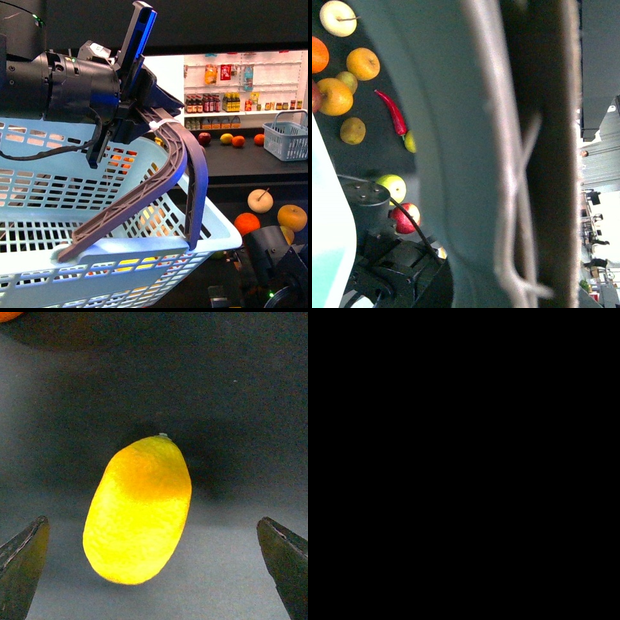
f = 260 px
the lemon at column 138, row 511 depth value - 4.6 inches.
